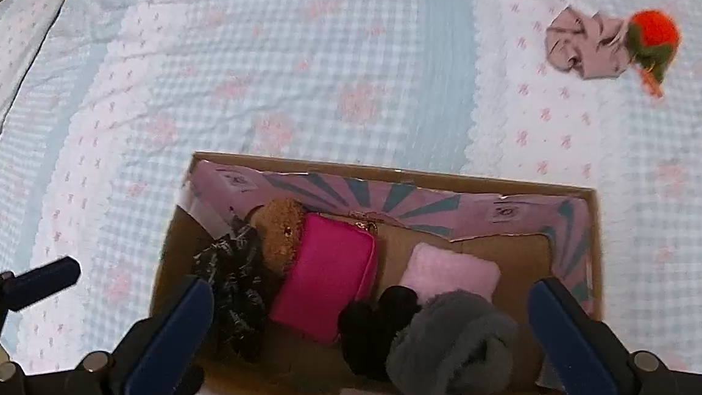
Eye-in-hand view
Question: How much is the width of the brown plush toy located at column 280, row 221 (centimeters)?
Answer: 4 centimeters

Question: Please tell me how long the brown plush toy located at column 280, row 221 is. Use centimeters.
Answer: 6 centimeters

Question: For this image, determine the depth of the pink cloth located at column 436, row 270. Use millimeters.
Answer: 287 millimeters

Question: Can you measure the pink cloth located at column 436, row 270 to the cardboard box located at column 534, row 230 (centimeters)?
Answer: 9 centimeters

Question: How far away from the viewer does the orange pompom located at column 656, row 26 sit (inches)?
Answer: 12 inches

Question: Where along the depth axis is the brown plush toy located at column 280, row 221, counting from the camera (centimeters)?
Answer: 30 centimeters

